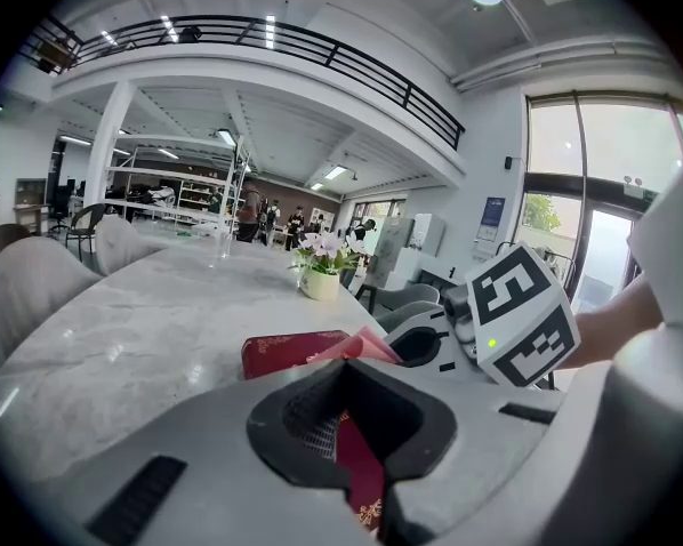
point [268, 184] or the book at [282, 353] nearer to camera book at [282, 353]
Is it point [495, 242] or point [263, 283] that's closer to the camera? point [263, 283]
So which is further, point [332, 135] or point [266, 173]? point [266, 173]
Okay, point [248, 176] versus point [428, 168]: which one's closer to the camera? point [428, 168]
